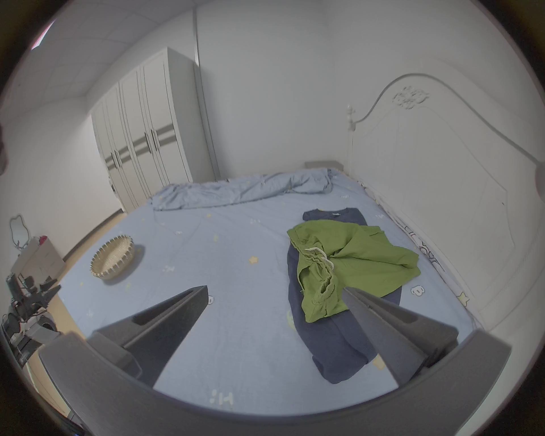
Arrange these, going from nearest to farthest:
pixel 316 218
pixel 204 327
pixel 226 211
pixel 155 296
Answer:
1. pixel 204 327
2. pixel 155 296
3. pixel 316 218
4. pixel 226 211

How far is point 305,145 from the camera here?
1608 millimetres

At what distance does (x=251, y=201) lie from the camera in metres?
0.895

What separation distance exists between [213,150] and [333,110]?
4.979 feet

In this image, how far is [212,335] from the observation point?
27.9 centimetres

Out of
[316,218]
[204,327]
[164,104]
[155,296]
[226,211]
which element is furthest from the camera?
[164,104]

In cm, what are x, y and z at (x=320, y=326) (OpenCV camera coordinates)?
(10.5, 23.7, 27.0)

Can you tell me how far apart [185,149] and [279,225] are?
1315 millimetres

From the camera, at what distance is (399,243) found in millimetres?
449

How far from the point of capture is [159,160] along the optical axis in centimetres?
130.3

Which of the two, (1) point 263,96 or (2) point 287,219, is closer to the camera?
(2) point 287,219

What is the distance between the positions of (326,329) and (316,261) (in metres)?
0.172

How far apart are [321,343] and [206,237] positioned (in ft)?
1.909

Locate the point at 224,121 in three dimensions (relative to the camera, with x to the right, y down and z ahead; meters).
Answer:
(-0.576, -1.145, 1.519)

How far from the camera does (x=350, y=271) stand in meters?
0.380

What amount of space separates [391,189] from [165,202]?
148.7 centimetres

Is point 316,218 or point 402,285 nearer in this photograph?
point 402,285

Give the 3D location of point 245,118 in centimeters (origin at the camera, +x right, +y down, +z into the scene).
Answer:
(-31.2, -114.8, 149.0)

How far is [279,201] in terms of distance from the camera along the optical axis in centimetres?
84.6

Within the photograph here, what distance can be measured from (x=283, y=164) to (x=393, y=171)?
1.334 meters

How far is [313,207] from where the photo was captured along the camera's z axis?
0.746 meters

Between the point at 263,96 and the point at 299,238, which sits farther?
the point at 263,96

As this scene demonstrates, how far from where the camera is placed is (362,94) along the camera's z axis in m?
0.685
